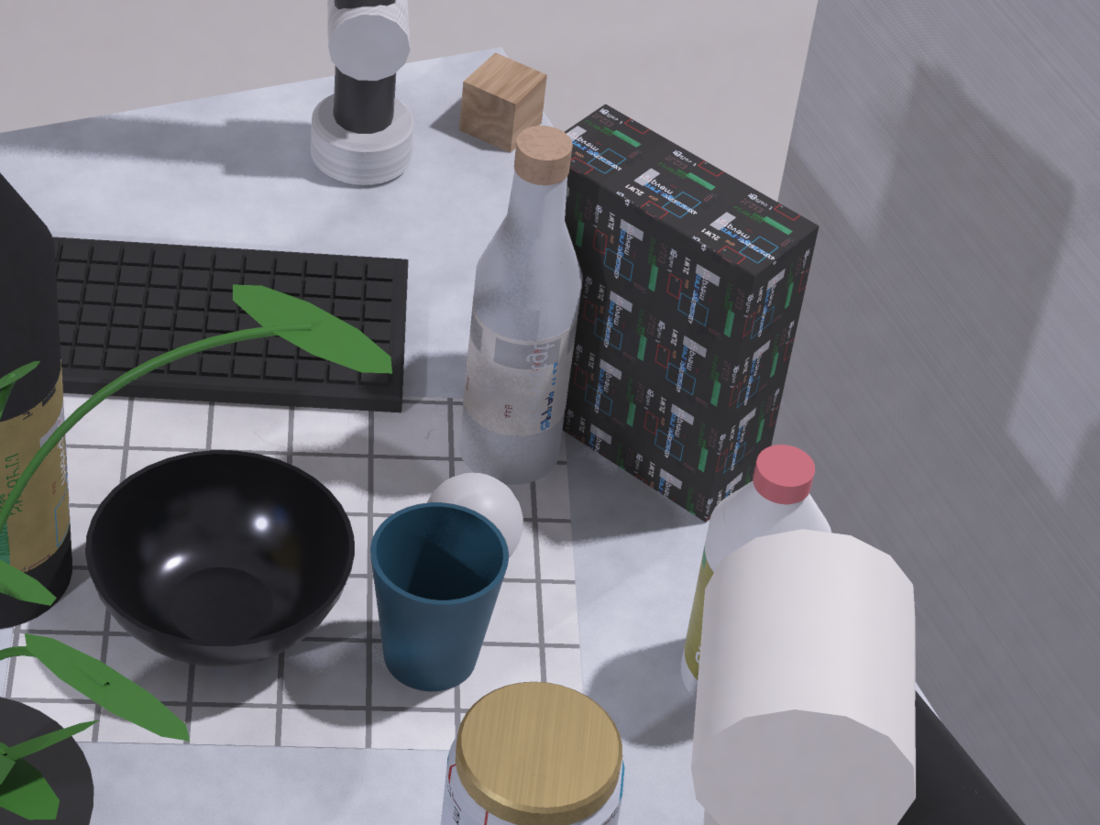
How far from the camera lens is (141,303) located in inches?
60.44

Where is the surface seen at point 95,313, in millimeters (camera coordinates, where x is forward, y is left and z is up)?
(1525, 276, 60)

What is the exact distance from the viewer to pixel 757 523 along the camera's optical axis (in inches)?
50.53

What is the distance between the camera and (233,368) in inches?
59.28

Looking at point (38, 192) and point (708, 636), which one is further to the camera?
point (38, 192)

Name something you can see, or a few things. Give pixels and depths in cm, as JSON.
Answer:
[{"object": "cup", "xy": [437, 570], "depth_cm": 137.0}, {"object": "bottle", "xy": [523, 322], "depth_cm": 138.8}]

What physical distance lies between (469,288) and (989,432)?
42.6 cm

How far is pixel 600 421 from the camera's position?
1.49 metres

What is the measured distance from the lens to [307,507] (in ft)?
4.59

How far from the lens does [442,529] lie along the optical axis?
135.3 centimetres

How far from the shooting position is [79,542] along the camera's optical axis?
1.41 meters

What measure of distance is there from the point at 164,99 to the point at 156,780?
1.56m

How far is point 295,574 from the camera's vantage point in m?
1.40

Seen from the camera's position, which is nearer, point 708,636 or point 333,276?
point 708,636

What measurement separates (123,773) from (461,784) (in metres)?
0.23

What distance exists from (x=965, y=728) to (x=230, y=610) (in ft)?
2.45

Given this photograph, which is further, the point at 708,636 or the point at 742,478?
the point at 742,478

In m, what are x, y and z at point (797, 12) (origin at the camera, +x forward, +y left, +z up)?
(2.981, -0.295, 0.475)
